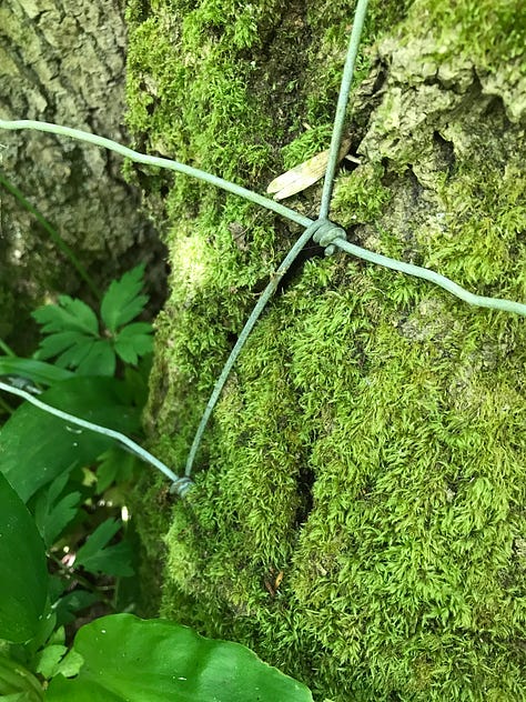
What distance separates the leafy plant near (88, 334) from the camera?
About 51.0 centimetres

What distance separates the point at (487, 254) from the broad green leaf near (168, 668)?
About 18.9 centimetres

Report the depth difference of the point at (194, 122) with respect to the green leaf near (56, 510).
About -5.9 centimetres

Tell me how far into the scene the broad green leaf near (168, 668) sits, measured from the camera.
About 34.4 centimetres

